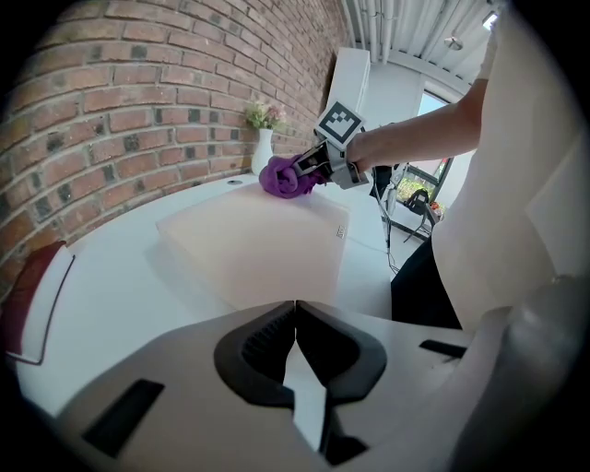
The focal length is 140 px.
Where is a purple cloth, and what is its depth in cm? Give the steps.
Pixel: (277, 177)
Endpoints: (290, 157), (294, 198)
Size in the image = sqrt((294 - 290)**2 + (198 - 157)**2) = 41 px
Real size ~ 8.3 cm
Depth = focal length * real size / size in the image = 140 * 8.3 / 41 = 28.3 cm
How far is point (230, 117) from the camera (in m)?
0.415
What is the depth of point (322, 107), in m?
1.047
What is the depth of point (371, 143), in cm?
20.7
